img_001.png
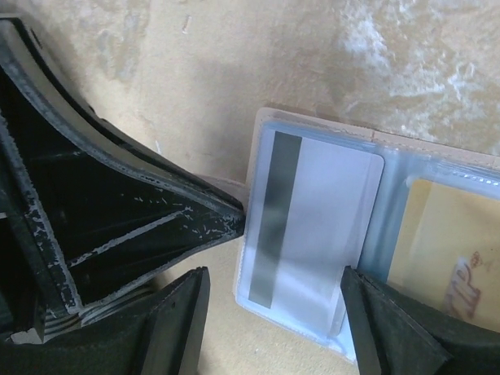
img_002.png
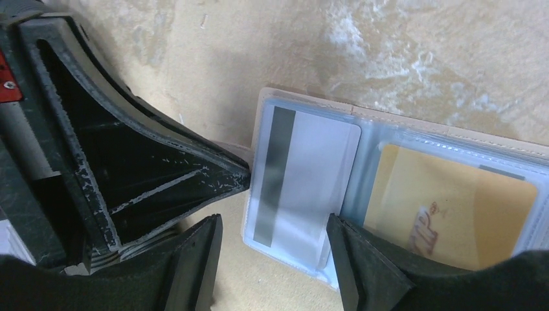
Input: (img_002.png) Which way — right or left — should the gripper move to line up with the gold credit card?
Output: Right.
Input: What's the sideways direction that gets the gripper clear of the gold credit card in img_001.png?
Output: Left.
